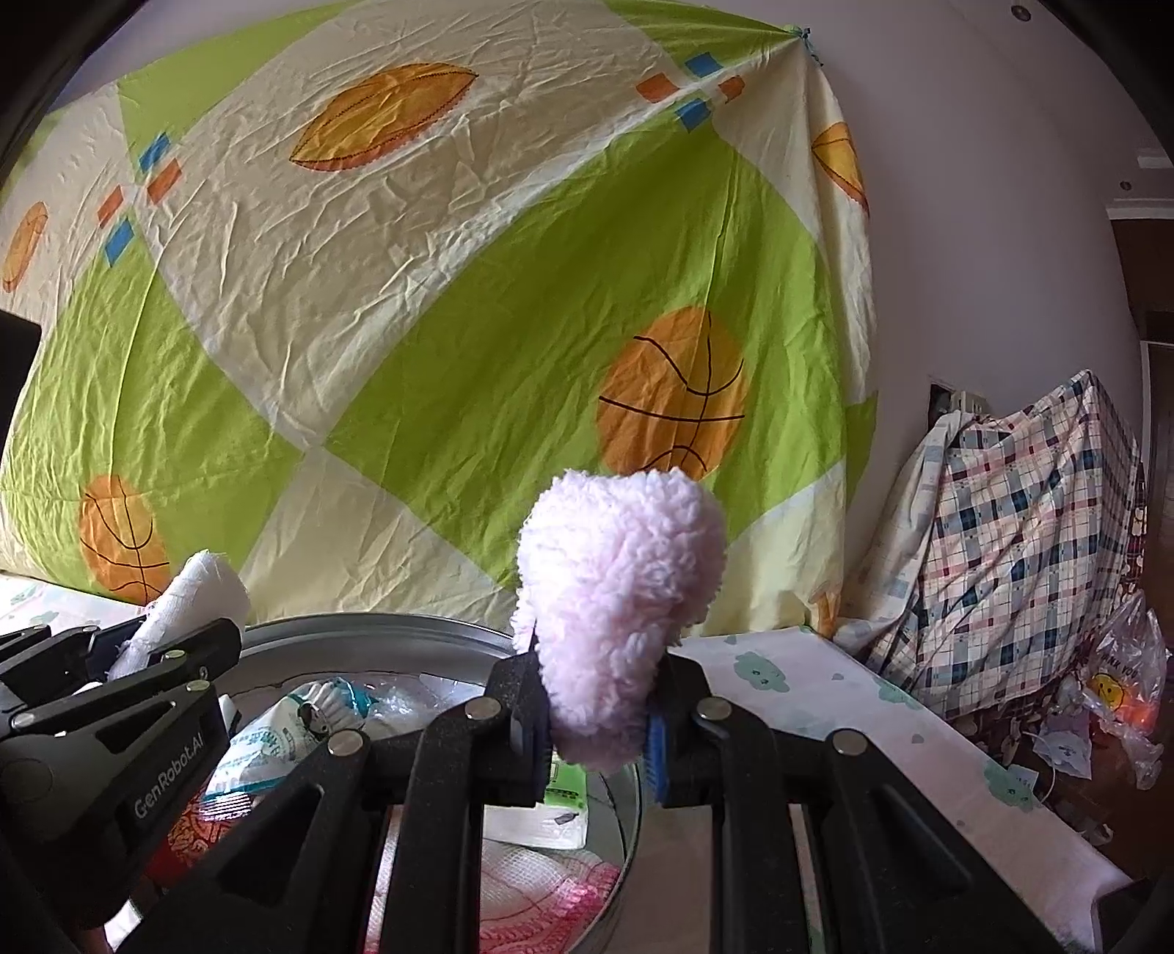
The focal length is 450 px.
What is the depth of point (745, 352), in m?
0.37
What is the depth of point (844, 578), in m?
0.47
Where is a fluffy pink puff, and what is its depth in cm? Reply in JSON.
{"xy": [621, 561], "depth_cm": 9.1}
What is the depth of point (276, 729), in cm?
14.5
